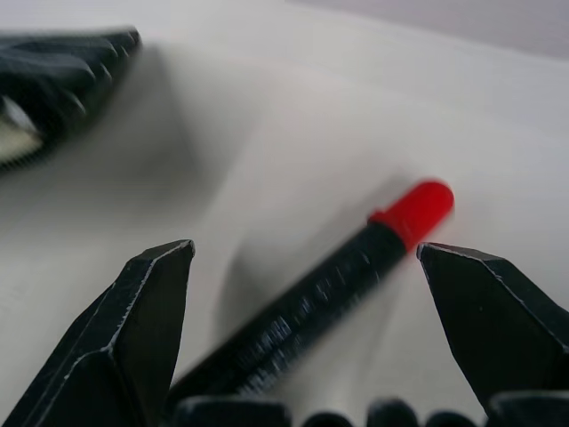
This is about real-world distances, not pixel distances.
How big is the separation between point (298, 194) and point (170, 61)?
0.361ft

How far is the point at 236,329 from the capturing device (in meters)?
0.121

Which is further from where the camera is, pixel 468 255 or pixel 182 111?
pixel 182 111

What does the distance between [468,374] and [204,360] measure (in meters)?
0.072

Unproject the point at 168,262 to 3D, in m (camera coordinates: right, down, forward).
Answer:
(-0.026, 0.012, 0.081)

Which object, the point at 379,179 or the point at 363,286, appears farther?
the point at 379,179

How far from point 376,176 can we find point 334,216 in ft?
0.090

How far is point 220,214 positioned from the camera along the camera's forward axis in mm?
142

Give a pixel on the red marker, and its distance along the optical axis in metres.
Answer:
[337,283], 0.115 metres

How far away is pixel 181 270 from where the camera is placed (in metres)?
0.092

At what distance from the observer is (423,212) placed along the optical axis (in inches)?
5.14

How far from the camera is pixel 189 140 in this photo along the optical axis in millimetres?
161

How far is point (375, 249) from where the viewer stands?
0.121m

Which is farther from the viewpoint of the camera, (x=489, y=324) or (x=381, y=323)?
(x=381, y=323)

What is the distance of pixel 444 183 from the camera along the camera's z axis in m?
0.141

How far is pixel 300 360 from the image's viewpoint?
11.3 centimetres

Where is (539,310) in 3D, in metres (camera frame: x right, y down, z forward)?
(0.046, 0.017, 0.062)

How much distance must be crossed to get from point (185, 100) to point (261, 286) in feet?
0.342
